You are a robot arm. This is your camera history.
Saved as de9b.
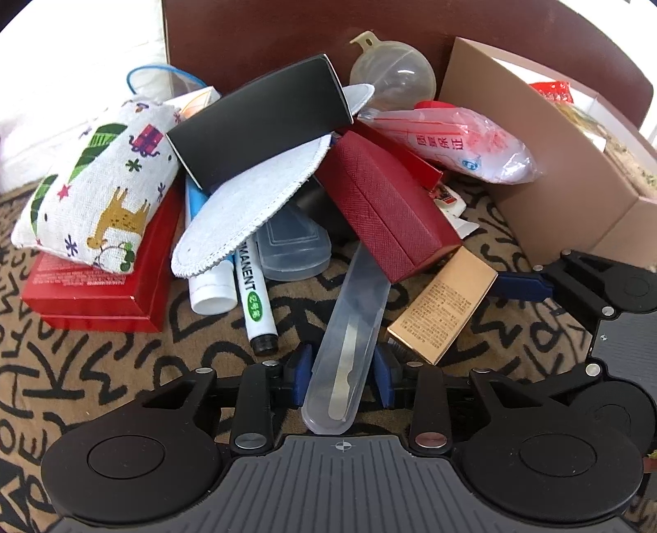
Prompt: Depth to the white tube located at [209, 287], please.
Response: About 6.3 inches.

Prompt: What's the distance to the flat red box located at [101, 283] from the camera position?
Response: About 5.0 inches.

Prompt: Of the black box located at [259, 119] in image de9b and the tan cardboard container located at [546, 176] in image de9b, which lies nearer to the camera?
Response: The black box.

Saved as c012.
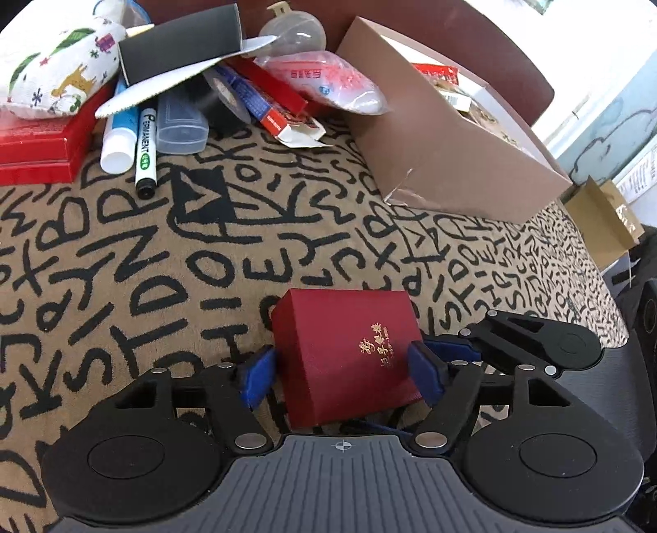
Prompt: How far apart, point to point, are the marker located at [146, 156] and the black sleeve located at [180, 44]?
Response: About 3.7 inches.

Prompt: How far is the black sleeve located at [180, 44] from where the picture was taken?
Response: About 6.3 inches.

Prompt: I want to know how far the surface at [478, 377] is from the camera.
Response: About 3.6 inches.

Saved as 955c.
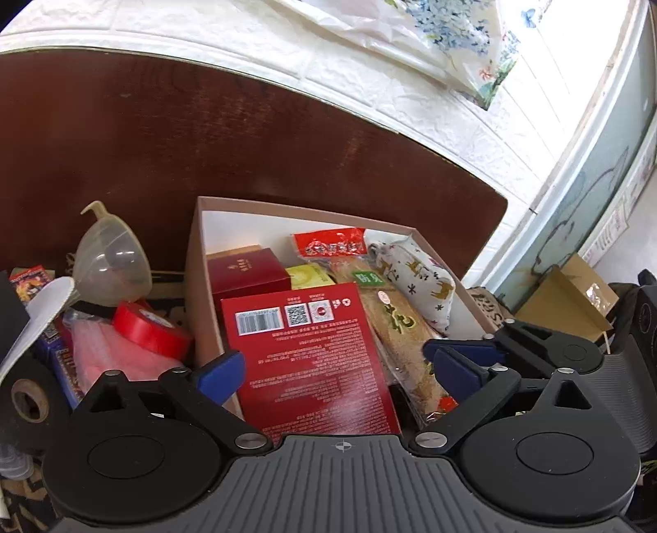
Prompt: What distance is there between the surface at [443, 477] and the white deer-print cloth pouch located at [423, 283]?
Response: About 11.7 inches.

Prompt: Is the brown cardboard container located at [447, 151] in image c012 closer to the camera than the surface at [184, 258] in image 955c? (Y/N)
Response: Y.

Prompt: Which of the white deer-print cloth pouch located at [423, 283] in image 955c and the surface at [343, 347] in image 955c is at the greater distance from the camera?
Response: The white deer-print cloth pouch located at [423, 283] in image 955c.

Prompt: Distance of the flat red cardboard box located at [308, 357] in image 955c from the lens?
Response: About 7.8 inches.

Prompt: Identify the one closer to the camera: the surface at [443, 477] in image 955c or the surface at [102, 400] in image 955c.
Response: The surface at [443, 477] in image 955c.

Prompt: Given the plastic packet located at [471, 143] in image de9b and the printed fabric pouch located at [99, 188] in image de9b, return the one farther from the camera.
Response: The plastic packet.

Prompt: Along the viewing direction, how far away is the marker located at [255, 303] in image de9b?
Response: About 6.5 inches.

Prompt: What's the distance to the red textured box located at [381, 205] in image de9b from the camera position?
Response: About 5.9 inches.

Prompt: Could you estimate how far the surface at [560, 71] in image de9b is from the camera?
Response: About 11.1 inches.

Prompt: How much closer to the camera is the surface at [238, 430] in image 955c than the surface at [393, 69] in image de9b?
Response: 6.8 inches.

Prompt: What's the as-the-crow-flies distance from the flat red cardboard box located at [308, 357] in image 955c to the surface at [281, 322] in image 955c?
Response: About 1.1 inches.

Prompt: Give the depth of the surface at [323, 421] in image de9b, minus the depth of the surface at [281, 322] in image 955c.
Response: -3.0 inches.

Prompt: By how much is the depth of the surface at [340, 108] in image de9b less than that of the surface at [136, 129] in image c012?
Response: 1.4 inches.

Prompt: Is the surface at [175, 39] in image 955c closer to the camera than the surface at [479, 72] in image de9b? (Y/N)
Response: Y.

